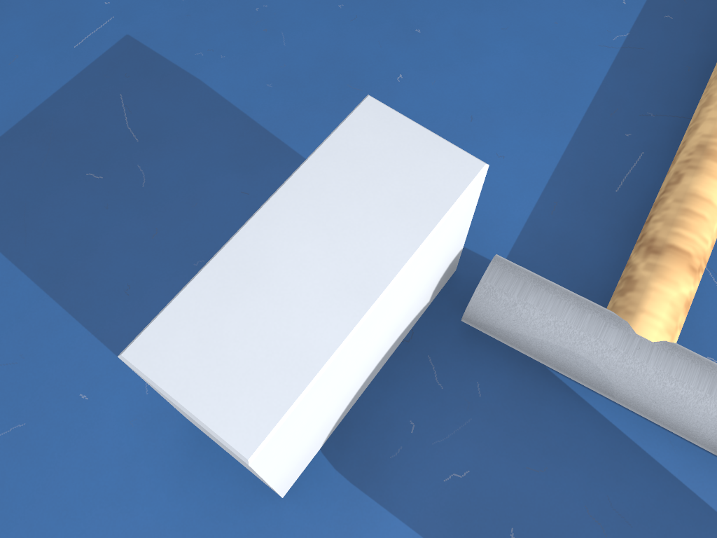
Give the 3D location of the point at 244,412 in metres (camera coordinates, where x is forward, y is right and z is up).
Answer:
(0.148, -0.027, -0.034)

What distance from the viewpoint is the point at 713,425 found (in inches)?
7.68

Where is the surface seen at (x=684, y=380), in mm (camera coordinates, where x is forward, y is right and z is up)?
(197, 102, -35)

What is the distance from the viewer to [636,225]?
9.90 inches

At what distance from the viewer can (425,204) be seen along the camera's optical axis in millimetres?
173

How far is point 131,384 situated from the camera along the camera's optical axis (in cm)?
22.3

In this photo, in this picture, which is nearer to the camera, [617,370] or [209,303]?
[209,303]

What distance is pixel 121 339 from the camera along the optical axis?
9.09 inches

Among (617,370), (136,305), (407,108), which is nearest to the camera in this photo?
(617,370)

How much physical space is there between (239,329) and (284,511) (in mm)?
80

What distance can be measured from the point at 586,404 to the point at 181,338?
0.143 meters

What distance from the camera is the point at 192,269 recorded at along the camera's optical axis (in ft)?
0.799

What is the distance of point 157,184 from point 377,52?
0.117m

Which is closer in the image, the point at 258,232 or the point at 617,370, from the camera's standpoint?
the point at 258,232

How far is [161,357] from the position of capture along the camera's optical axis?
6.07 inches

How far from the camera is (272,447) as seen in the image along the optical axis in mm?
153

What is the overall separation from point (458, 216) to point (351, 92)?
12.0cm

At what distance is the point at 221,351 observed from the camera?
0.155 m

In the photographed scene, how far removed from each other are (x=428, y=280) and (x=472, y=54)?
5.49 inches

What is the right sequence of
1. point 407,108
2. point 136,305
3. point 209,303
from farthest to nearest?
point 407,108
point 136,305
point 209,303

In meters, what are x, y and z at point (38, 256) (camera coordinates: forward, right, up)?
(0.246, -0.126, 0.005)

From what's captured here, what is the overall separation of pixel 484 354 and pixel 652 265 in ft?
0.215

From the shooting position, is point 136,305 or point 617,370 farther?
point 136,305
